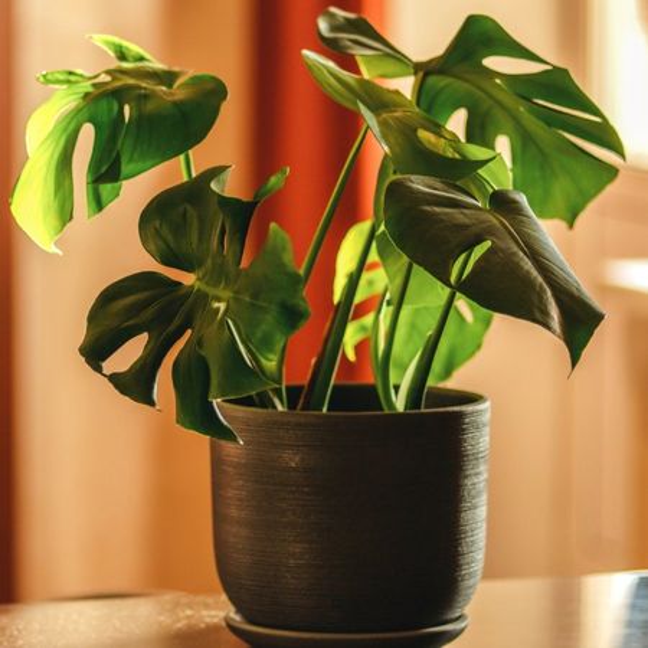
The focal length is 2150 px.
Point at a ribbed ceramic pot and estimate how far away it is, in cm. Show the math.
Location: (353, 511)
Endpoints: (215, 537), (486, 488)
Span in the image = √((486 - 215)² + (537 - 488)²) = 275 px
True span ≈ 16.5 cm
Distance from the camera = focal length · true span / span in the image = 2150 · 16.5 / 275 = 129.0 cm
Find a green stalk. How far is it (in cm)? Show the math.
Location: (395, 311)
Endpoints: (386, 409), (421, 72)
Span in the image = √((421 - 386)² + (409 - 72)²) = 339 px
True span ≈ 21.7 cm
Distance from the camera = focal length · true span / span in the image = 2150 · 21.7 / 339 = 137.6 cm
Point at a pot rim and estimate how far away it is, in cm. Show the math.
Location: (300, 414)
Endpoints: (219, 405), (487, 402)
Span in the image = √((487 - 219)² + (405 - 402)²) = 268 px
True span ≈ 16.6 cm
Distance from the camera = focal length · true span / span in the image = 2150 · 16.6 / 268 = 133.2 cm
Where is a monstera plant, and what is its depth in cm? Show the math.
Location: (388, 258)
Endpoints: (38, 241), (617, 172)
Span in the image = √((617 - 38)² + (241 - 172)²) = 583 px
True span ≈ 35.6 cm
Distance from the camera = focal length · true span / span in the image = 2150 · 35.6 / 583 = 131.3 cm
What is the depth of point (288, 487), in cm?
128.6
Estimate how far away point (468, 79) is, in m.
1.390
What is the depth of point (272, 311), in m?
1.227
